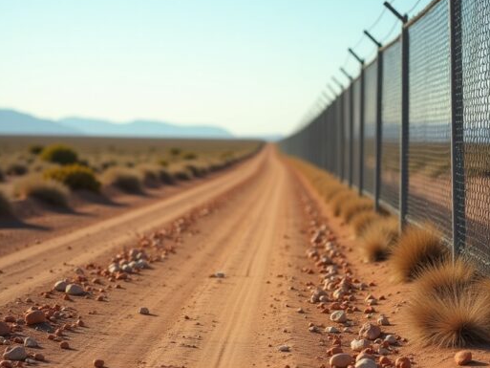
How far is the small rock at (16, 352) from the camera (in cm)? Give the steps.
Endpoints: (2, 353), (27, 353)
True size ≈ 18.4 cm
Apparent size = 27 − 2 = 25 px
Focal length ≈ 730 px
Distance = focal length × true size ÷ apparent size = 730 × 18.4 ÷ 25 = 537.3 cm
